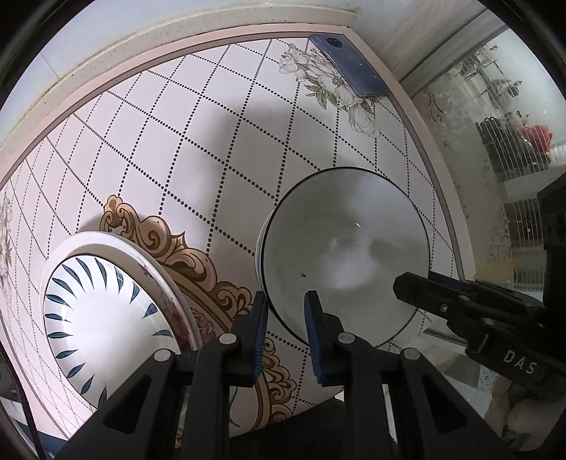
### Give an estimate of the distance between the table at 177,142 and the blue phone at 348,73.
A straight line from the table at 177,142 to the blue phone at 348,73 would be 271 millimetres long.

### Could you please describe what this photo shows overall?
A black gripper reaches over a table covered with a light cloth that has a diamond pattern and brown scroll decorations. A white bowl with a dark rim is near the gripper's fingers, and a stack of dishes topped by one with blue marks sits to the left. A flat dark blue object lies near the far edge, and a dish rack is visible at the right.

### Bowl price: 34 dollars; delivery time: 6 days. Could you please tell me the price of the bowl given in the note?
34 dollars

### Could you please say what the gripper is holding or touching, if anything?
The gripper appears to be holding the white bowl with the dark rim by its edge.

### Does the table at 177,142 appear closer to the camera than the blue phone at 348,73 in this picture? True or false?
True

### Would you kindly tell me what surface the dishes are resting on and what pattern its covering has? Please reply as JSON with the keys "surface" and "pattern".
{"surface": "table covered with a light cloth", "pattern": "diamond grid with floral and brown scroll decorations"}

